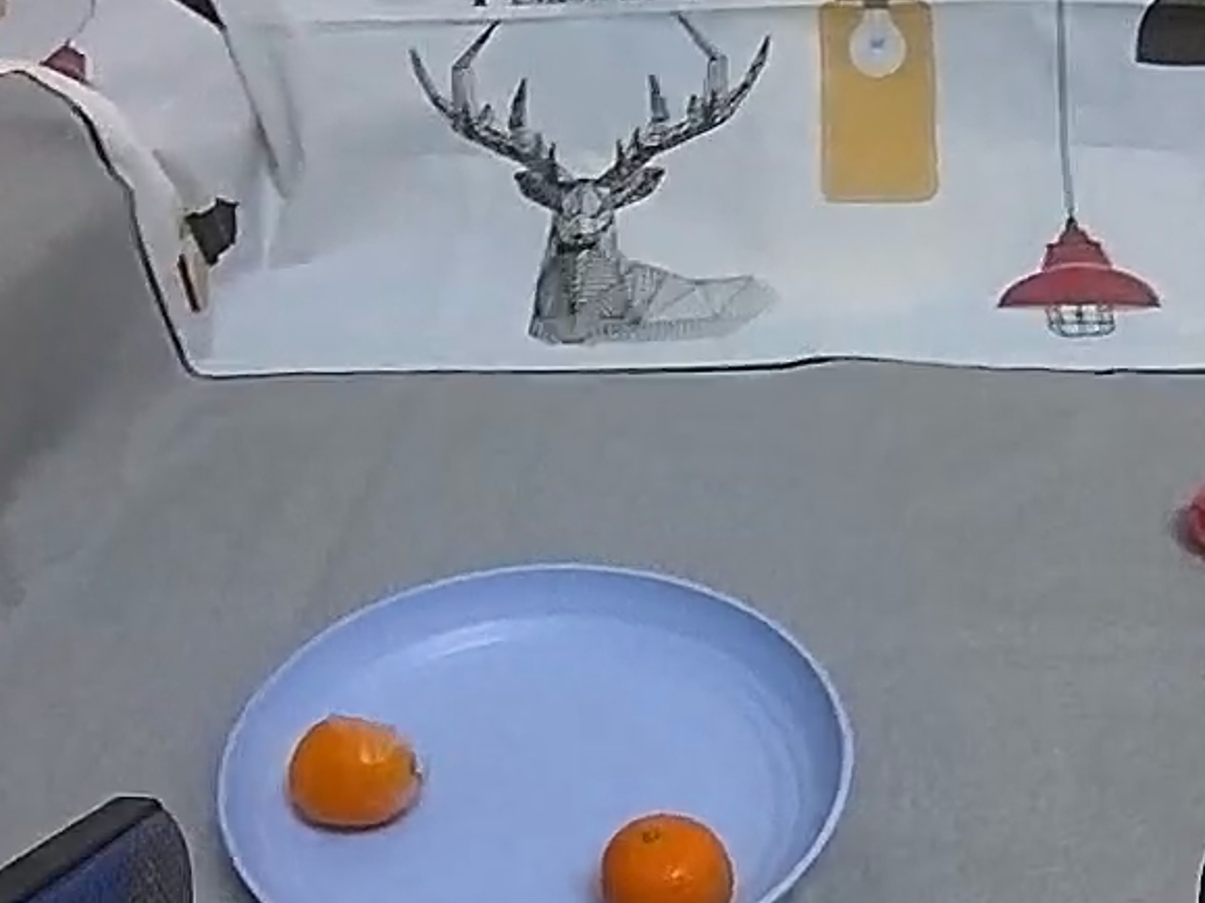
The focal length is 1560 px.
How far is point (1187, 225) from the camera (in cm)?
77.8
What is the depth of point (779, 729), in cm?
50.4
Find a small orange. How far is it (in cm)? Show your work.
Pixel: (660, 876)
Edge pixels: (600, 879), (733, 879)
Apparent span = 733 - 600 = 133 px
Real span ≈ 3.8 cm
Distance = focal length · real span / apparent span = 1560 · 3.8 / 133 = 44.6 cm
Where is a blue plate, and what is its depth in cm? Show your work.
Pixel: (567, 698)
Edge pixels: (219, 786), (848, 786)
Apparent span = 848 - 219 = 629 px
Real span ≈ 19.9 cm
Distance = focal length · real span / apparent span = 1560 · 19.9 / 629 = 49.4 cm
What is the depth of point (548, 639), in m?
0.554
